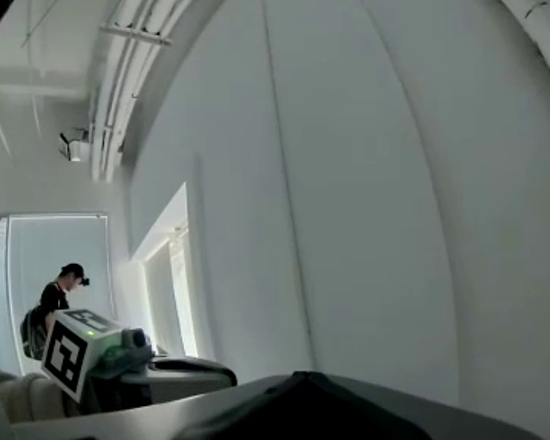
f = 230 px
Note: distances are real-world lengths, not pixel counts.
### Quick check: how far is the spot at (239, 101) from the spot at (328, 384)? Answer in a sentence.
The estimated distance from the spot at (328, 384) to the spot at (239, 101) is 0.864 m.

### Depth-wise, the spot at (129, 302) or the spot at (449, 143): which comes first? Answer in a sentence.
In the depth comparison of the spot at (129, 302) and the spot at (449, 143), the closer one is the spot at (449, 143).

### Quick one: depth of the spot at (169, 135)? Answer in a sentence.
From the viewpoint of this photo, the spot at (169, 135) is 1.441 m away.

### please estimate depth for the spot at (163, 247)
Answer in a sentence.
The spot at (163, 247) has a depth from the camera of 1.950 m.

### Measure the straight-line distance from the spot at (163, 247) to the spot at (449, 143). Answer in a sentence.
The Euclidean distance from the spot at (163, 247) to the spot at (449, 143) measures 2.099 m.

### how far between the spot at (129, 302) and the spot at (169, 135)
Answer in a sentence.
The actual distance between the spot at (129, 302) and the spot at (169, 135) is close to 2.056 m.

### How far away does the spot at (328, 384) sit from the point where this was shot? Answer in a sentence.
From the viewpoint of this photo, the spot at (328, 384) is 0.084 m away.

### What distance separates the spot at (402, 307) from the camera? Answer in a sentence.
The camera is separated from the spot at (402, 307) by 0.328 m.

